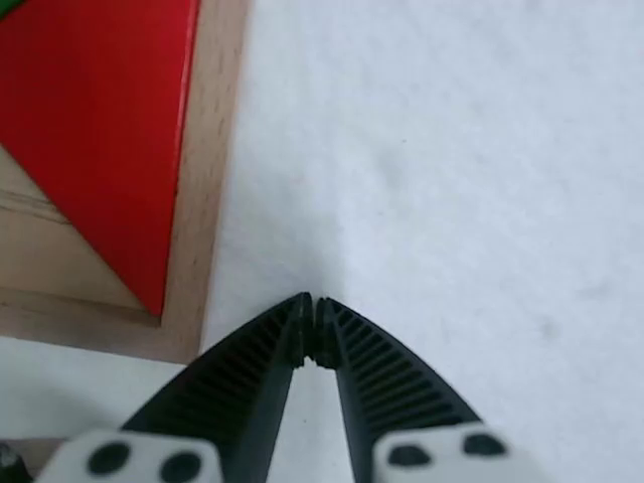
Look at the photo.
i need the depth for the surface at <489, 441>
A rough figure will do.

About 3 inches from the camera.

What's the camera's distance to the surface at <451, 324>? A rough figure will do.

Maybe 5 inches.

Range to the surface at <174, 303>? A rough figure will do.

I'd estimate 5 inches.

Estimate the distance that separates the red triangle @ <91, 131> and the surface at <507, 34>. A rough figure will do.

Close to 4 inches.

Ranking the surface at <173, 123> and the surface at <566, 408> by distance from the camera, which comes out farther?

It's the surface at <566, 408>.

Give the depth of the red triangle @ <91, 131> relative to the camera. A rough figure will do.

Maybe 4 inches.

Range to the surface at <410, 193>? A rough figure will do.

5 inches from the camera.

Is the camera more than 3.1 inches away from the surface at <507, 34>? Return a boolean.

true

